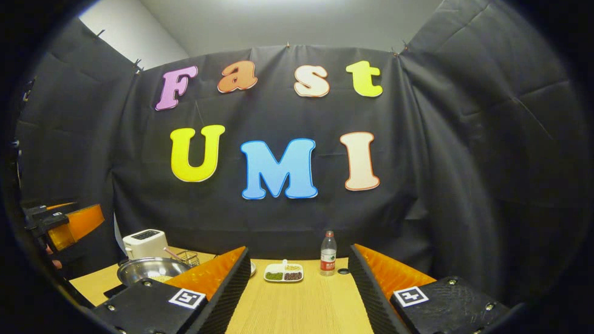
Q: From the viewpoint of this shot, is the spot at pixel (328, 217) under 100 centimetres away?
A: Yes
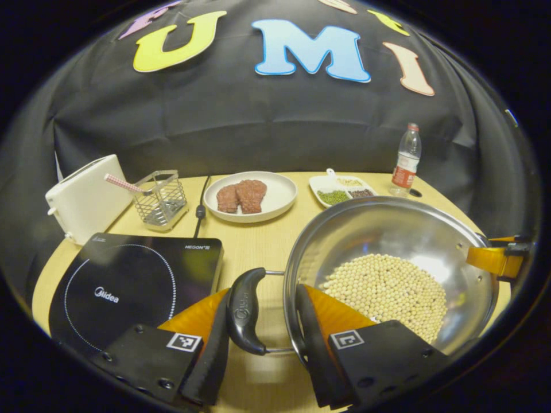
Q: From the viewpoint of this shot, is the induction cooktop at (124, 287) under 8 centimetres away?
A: No
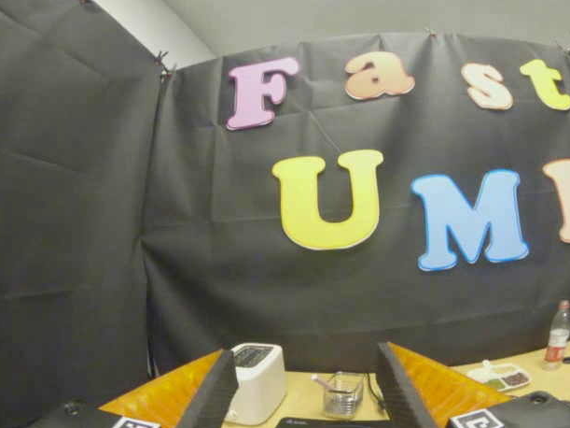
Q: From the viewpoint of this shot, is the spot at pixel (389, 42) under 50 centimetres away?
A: No
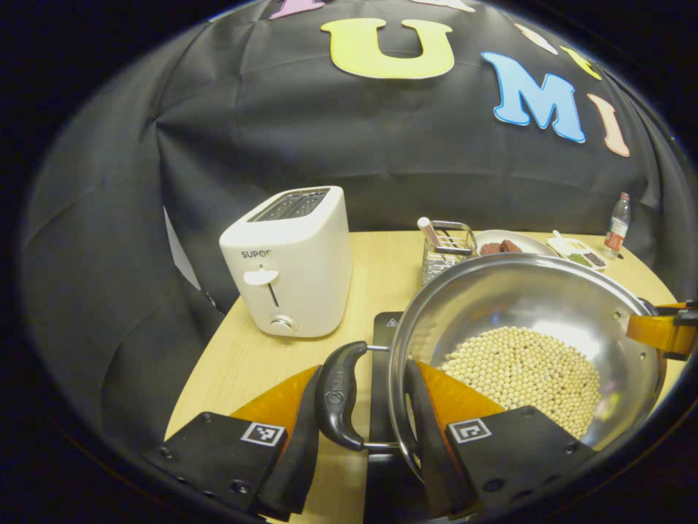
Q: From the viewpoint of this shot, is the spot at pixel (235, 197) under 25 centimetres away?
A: No
